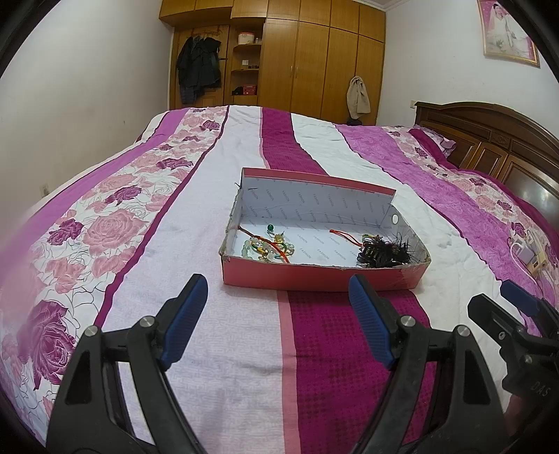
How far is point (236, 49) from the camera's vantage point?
219.1 centimetres

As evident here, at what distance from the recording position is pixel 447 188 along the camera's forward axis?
0.650 m

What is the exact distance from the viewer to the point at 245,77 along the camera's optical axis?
2.430 meters

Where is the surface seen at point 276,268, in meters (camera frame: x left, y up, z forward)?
(-0.001, -0.045, 0.213)

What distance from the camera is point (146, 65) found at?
5.478 ft

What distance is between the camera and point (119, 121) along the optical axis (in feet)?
5.061

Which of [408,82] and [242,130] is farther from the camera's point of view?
[408,82]

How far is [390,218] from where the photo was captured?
13.70 inches

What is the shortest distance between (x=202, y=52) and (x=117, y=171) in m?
2.728

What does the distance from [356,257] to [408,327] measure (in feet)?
0.776

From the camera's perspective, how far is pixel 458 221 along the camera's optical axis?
43.4cm

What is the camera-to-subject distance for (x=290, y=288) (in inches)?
9.14

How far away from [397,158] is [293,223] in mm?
970

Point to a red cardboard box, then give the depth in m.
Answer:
[314, 278], 0.220 m

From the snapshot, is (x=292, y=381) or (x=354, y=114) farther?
(x=354, y=114)

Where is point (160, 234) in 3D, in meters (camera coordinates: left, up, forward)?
(0.174, -0.017, 0.292)

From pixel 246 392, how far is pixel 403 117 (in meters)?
2.574

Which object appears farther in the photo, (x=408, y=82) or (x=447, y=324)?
(x=408, y=82)
